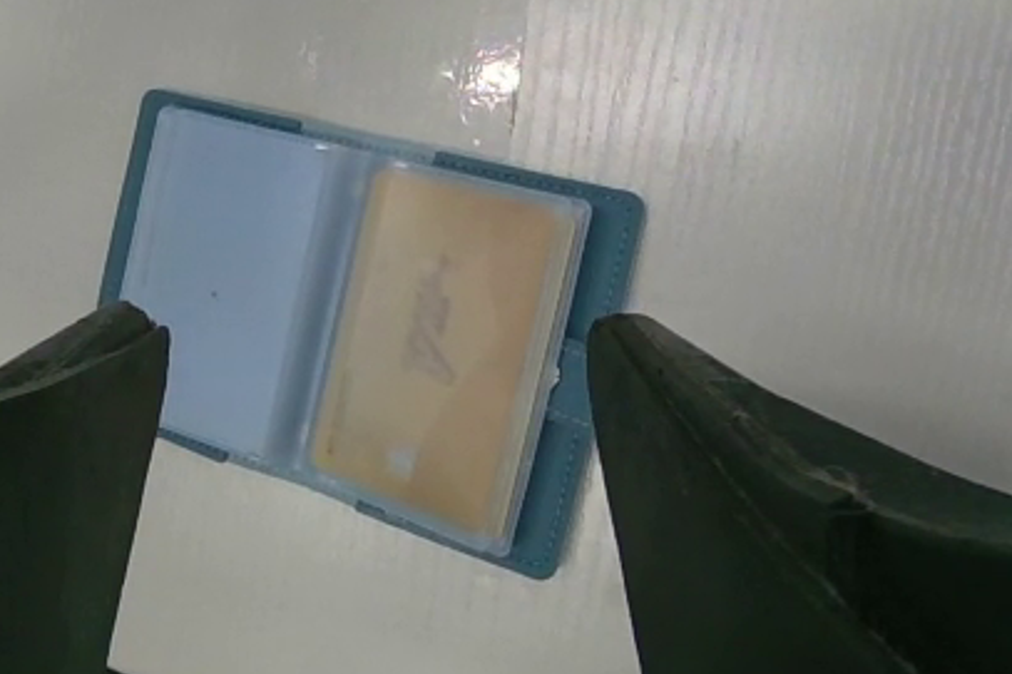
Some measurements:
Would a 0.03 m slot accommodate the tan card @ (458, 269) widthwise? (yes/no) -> no
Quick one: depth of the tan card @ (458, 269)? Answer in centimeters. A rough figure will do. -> 26 cm
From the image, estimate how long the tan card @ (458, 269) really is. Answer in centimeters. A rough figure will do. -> 9 cm
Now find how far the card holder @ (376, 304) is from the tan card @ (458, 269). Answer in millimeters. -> 26 mm
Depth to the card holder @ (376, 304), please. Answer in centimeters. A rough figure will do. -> 27 cm
